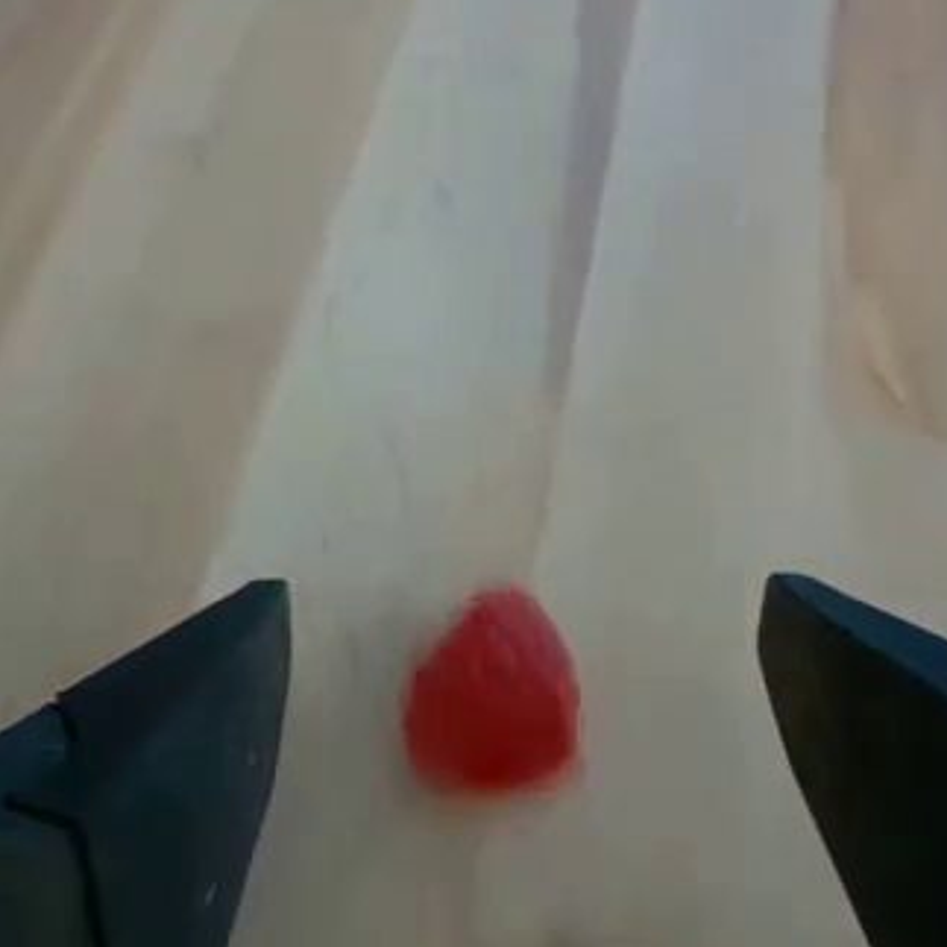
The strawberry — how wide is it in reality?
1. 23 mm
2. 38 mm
1. 23 mm
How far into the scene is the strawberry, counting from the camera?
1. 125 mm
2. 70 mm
1. 125 mm
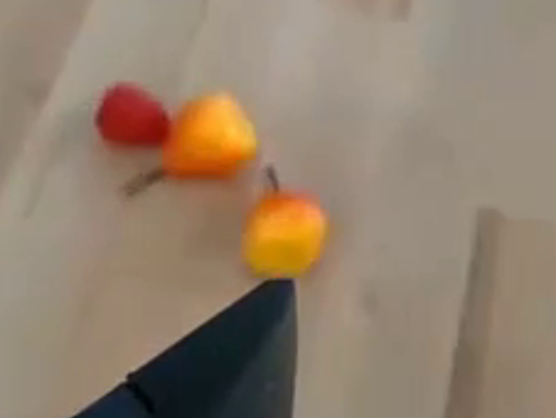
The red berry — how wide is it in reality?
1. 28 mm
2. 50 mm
1. 28 mm
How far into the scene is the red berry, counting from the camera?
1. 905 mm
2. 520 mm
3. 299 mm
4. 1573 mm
3. 299 mm
